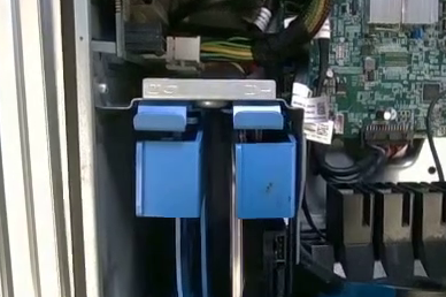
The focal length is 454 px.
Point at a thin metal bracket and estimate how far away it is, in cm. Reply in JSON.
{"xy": [208, 85], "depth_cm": 15.2}
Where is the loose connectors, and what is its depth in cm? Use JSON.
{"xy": [180, 48], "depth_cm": 20.2}
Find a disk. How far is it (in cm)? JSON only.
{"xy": [265, 162], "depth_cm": 15.6}
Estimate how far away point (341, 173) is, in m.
0.286
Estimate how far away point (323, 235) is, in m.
0.256
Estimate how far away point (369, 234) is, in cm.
22.8
